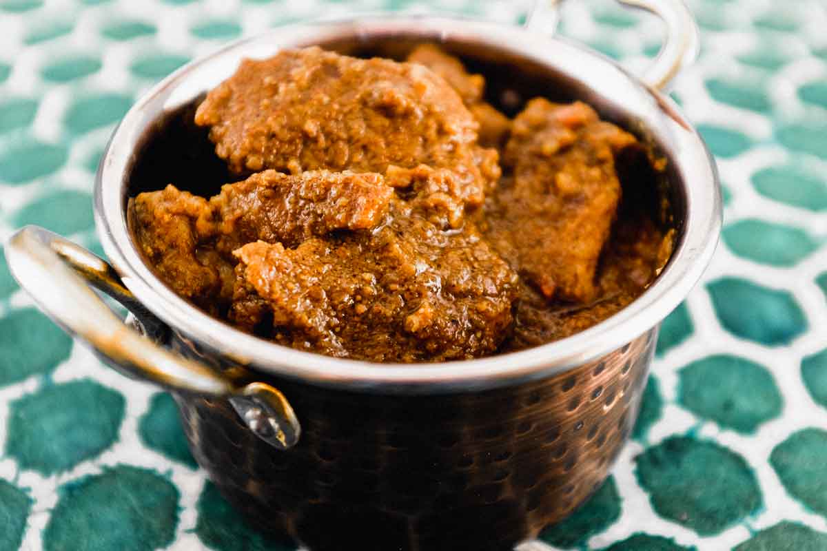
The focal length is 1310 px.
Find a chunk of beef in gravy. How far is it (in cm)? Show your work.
Pixel: (344, 119)
Opposite edges: (202, 102), (495, 153)
Size in the image = √((495 − 202)² + (153 − 102)²) = 297 px
Real size ≈ 6.5 cm
Depth = focal length × real size ÷ size in the image = 1310 × 6.5 ÷ 297 = 28.7 cm
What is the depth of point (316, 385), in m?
0.237
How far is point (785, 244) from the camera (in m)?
0.362
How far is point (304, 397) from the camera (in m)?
0.243
